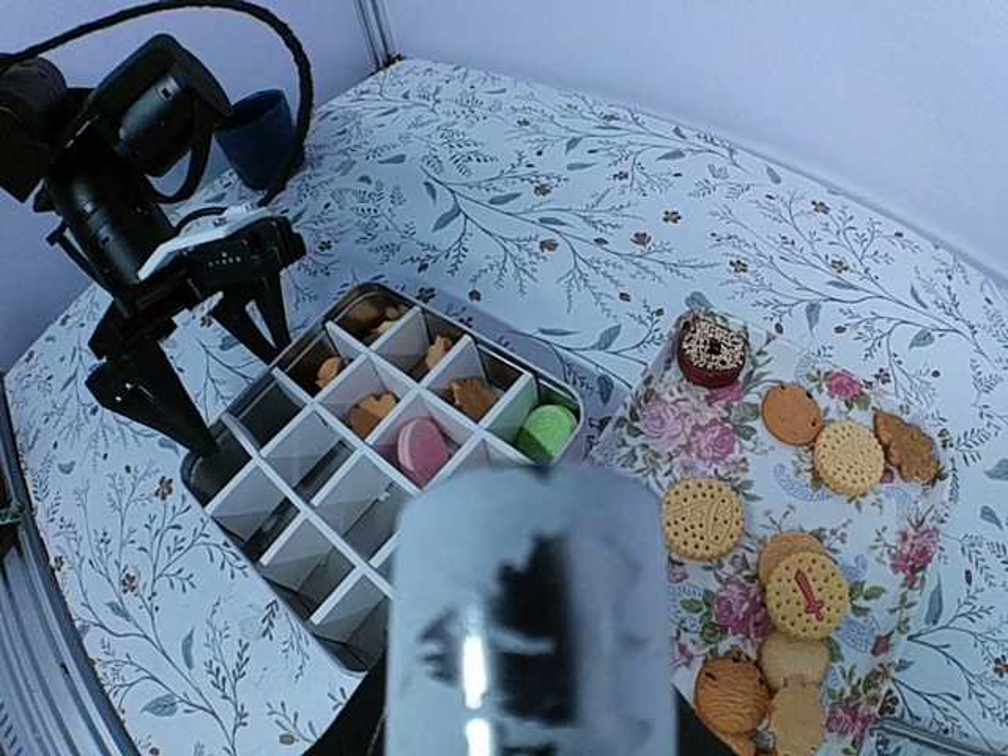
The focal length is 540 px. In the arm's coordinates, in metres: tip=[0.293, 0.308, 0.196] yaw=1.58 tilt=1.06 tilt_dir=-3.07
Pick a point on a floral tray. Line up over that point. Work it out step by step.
Floral tray: at (678, 429)
Spot straight below the gripper: (512, 649)
Error right in the image: about 0.081 m
Error up in the image: about 0.141 m
Image right, in the arm's axes = (cos(yaw), sin(yaw)) = (cos(1.58), sin(1.58)) = (-0.009, 1.000)
Image up, in the arm's axes = (-sin(yaw), cos(yaw)) = (-1.000, -0.009)
Move = error right * image right + error up * image up = 0.081 * (-0.009, 1.000) + 0.141 * (-1.000, -0.009) = (-0.142, 0.080) m
Target = tip + move = (0.293, 0.308) + (-0.142, 0.080) = (0.151, 0.388) m
Distance to move = sqrt((-0.142)^2 + 0.080^2) = 0.163 m
Lined up before moving (within 0.02 m)? 0.163 >= 0.02, so no
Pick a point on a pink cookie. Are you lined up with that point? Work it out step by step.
Pink cookie: at (421, 448)
Spot straight below the gripper: (512, 649)
Error right in the image: about -0.064 m
Error up in the image: about 0.122 m
Image right, in the arm's axes = (cos(yaw), sin(yaw)) = (cos(1.58), sin(1.58)) = (-0.009, 1.000)
Image up, in the arm's axes = (-sin(yaw), cos(yaw)) = (-1.000, -0.009)
Move = error right * image right + error up * image up = -0.064 * (-0.009, 1.000) + 0.122 * (-1.000, -0.009) = (-0.121, -0.065) m
Target = tip + move = (0.293, 0.308) + (-0.121, -0.065) = (0.172, 0.243) m
Distance to move = sqrt((-0.121)^2 + (-0.065)^2) = 0.137 m
Lined up (within 0.02 m)? 0.137 >= 0.02, so no
